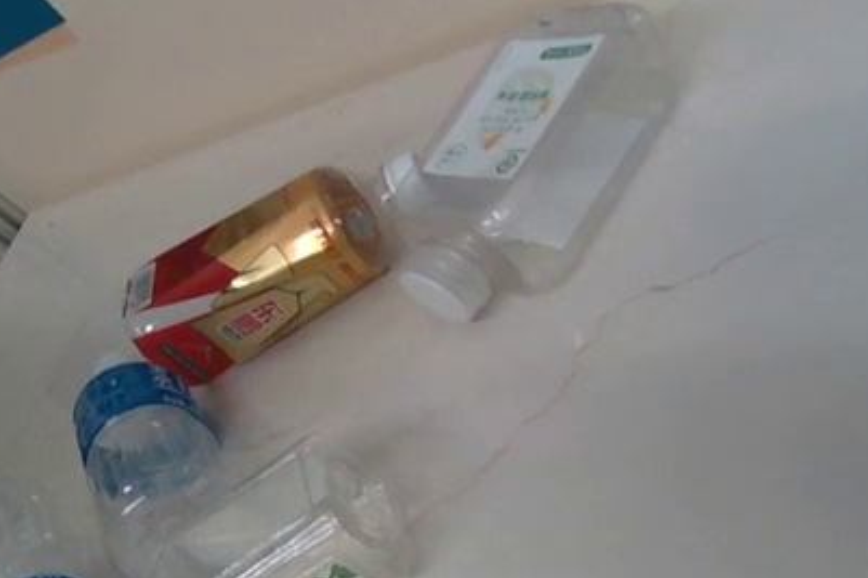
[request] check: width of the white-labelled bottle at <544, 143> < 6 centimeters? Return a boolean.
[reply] False
